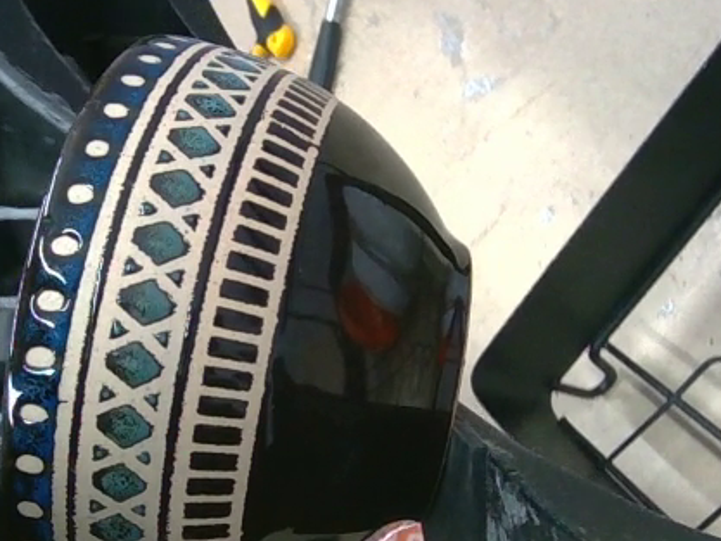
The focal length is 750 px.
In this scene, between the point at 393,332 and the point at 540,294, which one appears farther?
the point at 540,294

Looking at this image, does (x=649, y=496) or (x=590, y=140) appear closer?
(x=649, y=496)

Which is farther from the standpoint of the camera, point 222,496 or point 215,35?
point 215,35

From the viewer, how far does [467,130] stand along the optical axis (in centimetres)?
39.5

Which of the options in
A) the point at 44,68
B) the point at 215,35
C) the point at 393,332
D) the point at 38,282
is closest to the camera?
the point at 38,282

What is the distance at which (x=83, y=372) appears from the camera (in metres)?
0.090

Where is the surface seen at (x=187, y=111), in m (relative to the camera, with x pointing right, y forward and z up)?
(-0.024, 0.105, 0.022)

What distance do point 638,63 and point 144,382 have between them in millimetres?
300

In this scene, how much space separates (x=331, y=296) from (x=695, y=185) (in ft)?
0.645

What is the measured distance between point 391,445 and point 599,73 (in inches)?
10.99

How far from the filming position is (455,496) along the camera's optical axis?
0.112 meters

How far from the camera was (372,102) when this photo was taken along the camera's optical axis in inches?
17.88

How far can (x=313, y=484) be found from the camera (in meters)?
0.105

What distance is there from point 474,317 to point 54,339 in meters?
0.290

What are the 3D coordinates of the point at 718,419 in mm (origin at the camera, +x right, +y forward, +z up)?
(123, 278, -52)

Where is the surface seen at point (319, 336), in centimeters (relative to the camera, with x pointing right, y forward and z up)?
(-0.6, 10.3, -0.9)

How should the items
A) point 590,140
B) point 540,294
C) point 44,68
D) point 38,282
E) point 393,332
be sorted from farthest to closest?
1. point 590,140
2. point 540,294
3. point 44,68
4. point 393,332
5. point 38,282

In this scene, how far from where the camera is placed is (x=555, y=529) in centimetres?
8.1

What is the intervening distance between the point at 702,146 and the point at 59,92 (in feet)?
0.650

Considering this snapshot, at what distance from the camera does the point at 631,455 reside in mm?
294

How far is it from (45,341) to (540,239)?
0.285 meters

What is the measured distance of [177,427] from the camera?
0.307 ft

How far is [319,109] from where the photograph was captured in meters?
0.119
